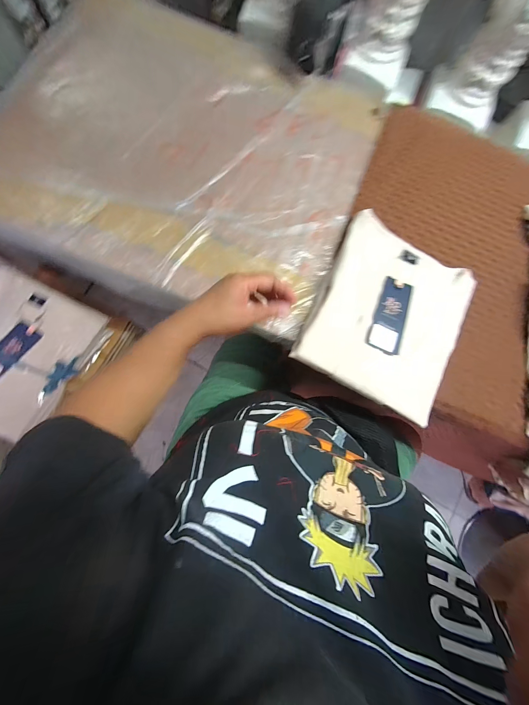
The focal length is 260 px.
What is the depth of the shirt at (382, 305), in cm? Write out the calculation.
Edges: (421, 250), (356, 392)
Real size ≈ 23.7 cm
Apparent size = √((421 − 356)² + (392 − 250)²) = 156 px
Depth = focal length × real size / apparent size = 260 × 23.7 / 156 = 39.5 cm
